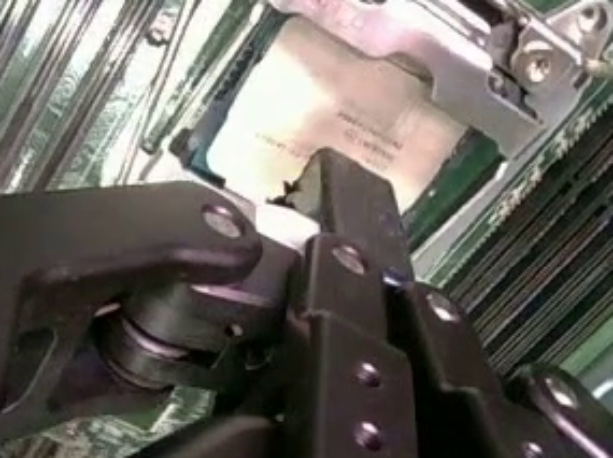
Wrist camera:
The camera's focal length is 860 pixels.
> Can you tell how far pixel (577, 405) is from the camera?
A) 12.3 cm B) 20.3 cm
A
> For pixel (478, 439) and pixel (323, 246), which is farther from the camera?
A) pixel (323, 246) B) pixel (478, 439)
A
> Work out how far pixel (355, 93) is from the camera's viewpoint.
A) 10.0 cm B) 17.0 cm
B
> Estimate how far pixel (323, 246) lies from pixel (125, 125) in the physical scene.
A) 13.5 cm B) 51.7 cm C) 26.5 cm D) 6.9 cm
D
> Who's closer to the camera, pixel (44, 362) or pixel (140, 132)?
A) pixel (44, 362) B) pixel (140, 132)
A
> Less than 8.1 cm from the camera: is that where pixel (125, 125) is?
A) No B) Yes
A
